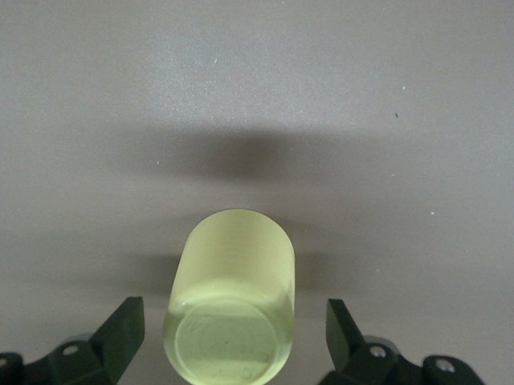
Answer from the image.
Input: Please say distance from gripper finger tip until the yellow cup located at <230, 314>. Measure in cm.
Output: 4.0 centimetres
